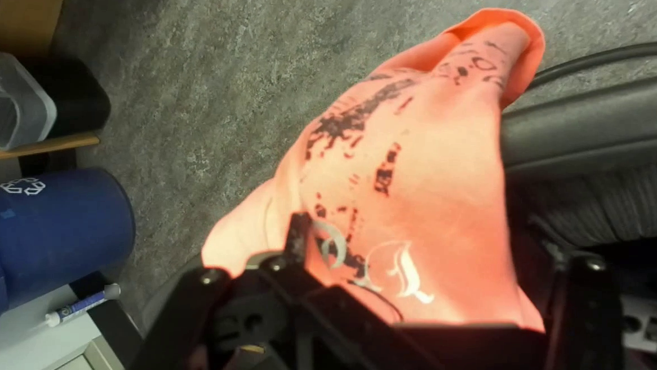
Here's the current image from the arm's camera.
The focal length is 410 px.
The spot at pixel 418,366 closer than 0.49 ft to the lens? Yes.
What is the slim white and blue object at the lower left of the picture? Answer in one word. Marker
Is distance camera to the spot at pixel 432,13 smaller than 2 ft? No.
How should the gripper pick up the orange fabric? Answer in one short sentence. Pinch a fold of the fabric and lift it slowly so it doesn't snag on anything nearby.
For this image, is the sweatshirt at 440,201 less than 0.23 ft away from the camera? No.
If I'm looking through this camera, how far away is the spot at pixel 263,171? Seen from the camera, the spot at pixel 263,171 lies at a depth of 4.7 ft.
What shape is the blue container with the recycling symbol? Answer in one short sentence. It is rounded, roughly like a cylinder.
